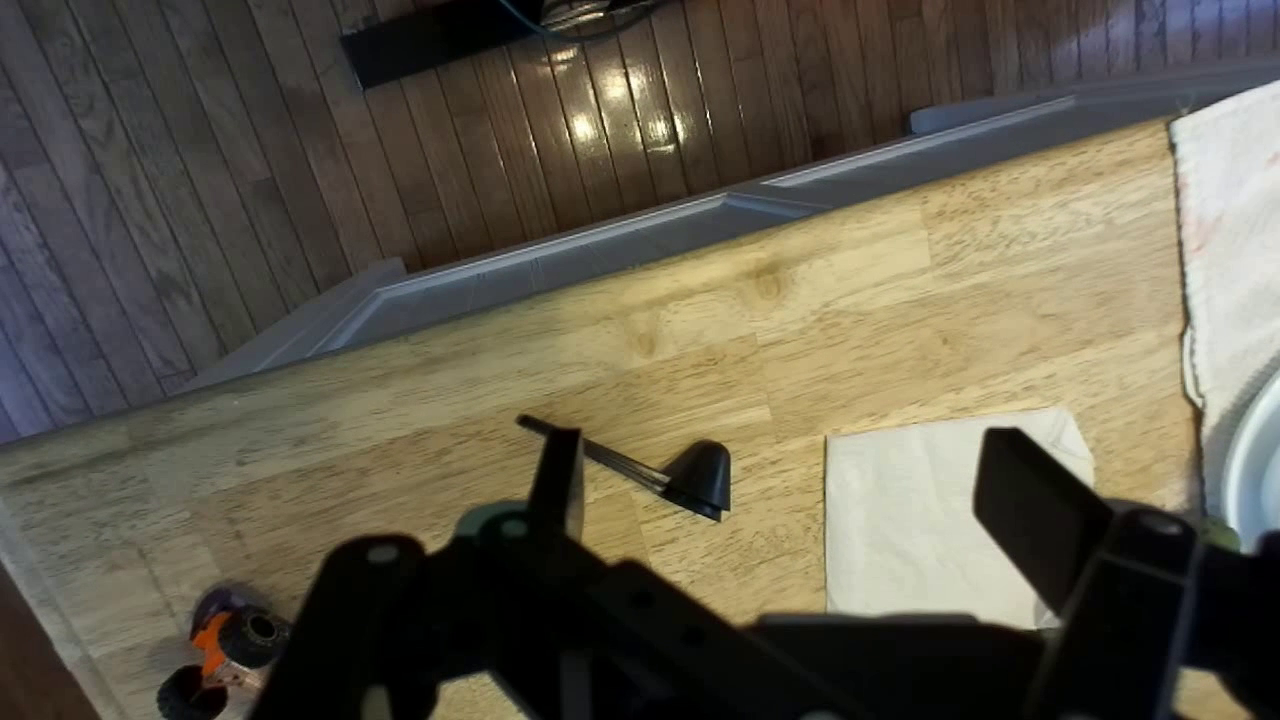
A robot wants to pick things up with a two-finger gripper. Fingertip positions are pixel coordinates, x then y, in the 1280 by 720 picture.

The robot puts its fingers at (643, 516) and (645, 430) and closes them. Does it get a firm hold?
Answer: Yes

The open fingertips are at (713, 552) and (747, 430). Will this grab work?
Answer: No

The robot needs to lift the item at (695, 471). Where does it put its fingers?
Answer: [[658, 516], [661, 437]]

